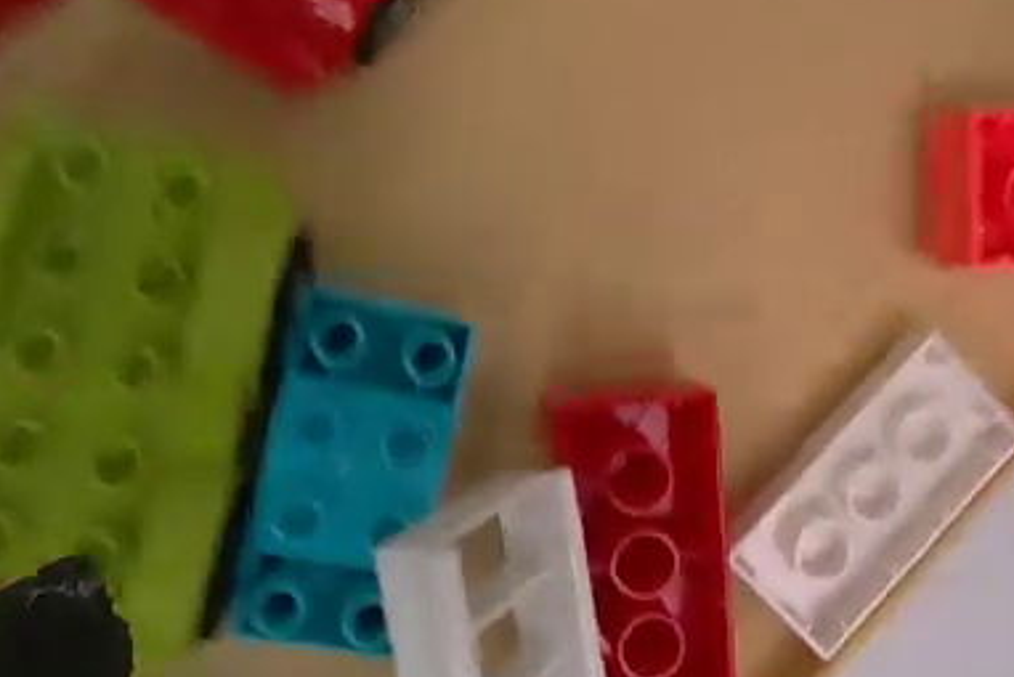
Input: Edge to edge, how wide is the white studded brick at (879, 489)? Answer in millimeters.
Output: I'd estimate 35 millimeters.
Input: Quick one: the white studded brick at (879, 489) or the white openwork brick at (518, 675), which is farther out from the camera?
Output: The white studded brick is further away.
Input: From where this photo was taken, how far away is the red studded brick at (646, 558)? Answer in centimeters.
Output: The camera is 19.8 centimeters from the red studded brick at (646, 558).
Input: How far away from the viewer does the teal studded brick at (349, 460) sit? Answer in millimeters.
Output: The depth is 189 millimeters.
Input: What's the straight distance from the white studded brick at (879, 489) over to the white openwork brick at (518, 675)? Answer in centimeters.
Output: They're about 8.6 centimeters apart.
